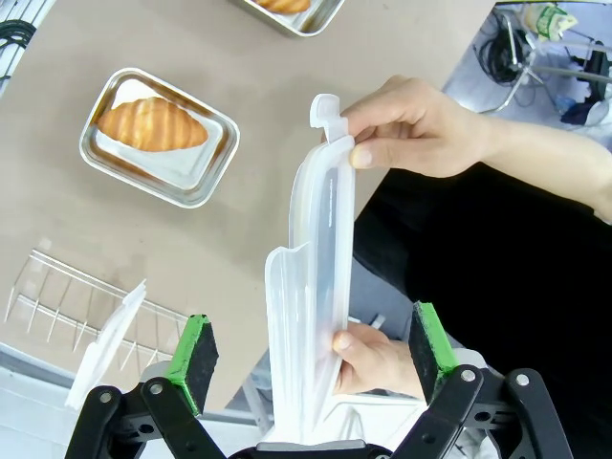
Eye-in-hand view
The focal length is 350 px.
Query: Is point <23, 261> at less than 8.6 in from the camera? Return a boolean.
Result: False
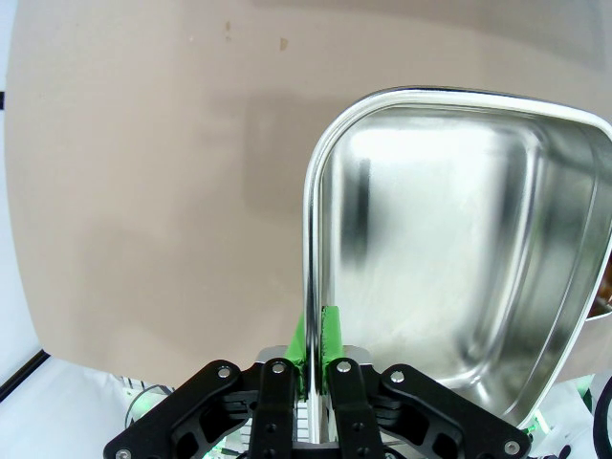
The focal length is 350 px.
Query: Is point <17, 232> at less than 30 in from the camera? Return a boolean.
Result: True
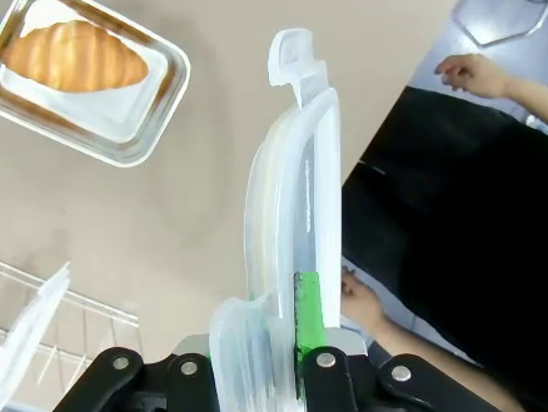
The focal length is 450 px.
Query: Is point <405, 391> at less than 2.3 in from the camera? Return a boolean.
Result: False
